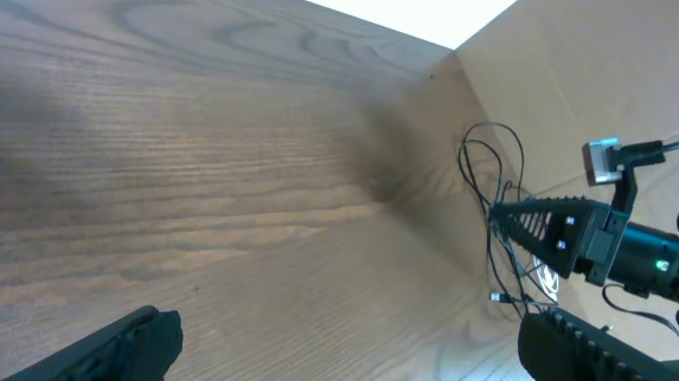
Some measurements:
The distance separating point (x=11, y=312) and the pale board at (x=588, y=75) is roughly 0.951 meters.
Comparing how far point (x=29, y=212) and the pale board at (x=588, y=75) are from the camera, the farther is the pale board at (x=588, y=75).
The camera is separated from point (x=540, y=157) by 0.863 meters.
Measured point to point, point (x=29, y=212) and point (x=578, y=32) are 0.942 meters apart.
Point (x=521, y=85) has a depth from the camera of 0.871 meters.
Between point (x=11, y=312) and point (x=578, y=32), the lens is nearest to point (x=11, y=312).
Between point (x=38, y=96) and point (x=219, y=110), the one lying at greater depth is point (x=219, y=110).
